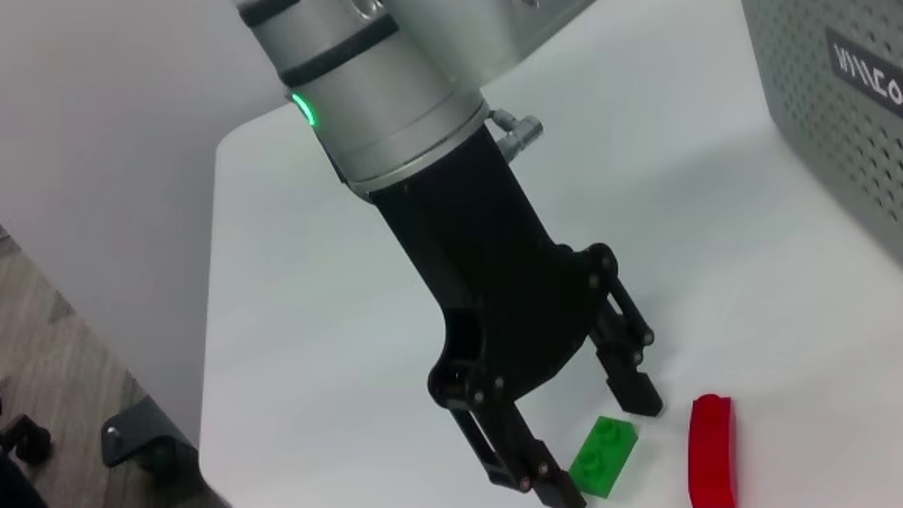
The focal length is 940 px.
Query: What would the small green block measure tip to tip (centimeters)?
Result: 3.4
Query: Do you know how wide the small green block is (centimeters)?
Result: 1.7
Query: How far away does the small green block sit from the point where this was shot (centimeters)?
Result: 38.0
